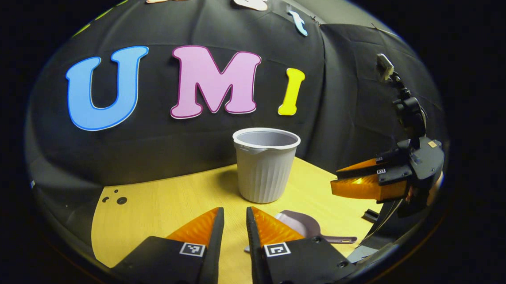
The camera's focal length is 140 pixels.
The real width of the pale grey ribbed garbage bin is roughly 18.1 cm.
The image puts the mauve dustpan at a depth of 33.2 cm.
